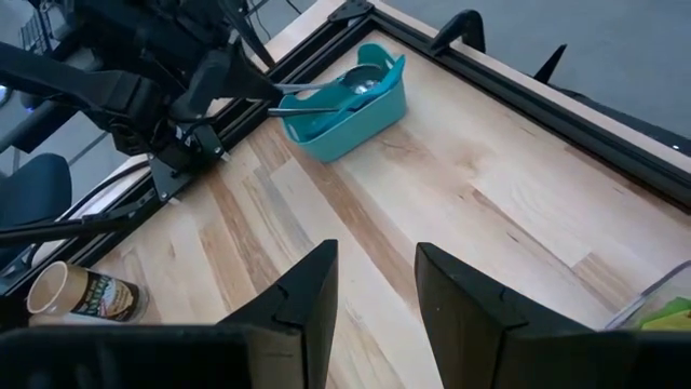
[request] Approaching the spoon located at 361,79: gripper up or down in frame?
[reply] up
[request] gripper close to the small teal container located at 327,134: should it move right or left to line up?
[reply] left
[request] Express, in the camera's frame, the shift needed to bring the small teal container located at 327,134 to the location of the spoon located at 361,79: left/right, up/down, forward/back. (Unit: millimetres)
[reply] right 42, then up 83, then forward 52
